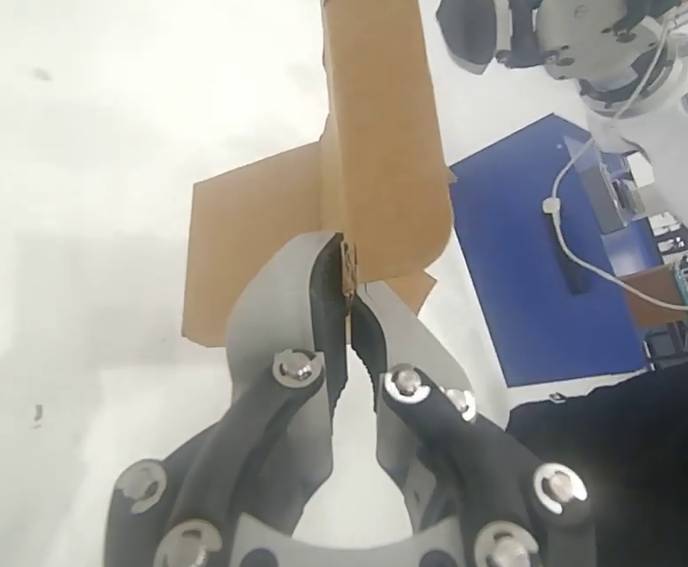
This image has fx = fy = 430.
1. Is the surface at 346,420 more than 67 centimeters from where the picture was taken? True or false?
False.
2. Is the surface at 434,531 more than 10 centimeters from where the picture was taken? True or false?
False.
3. Is the surface at 84,436 more than 44 centimeters from where the picture was taken? True or false?
False.
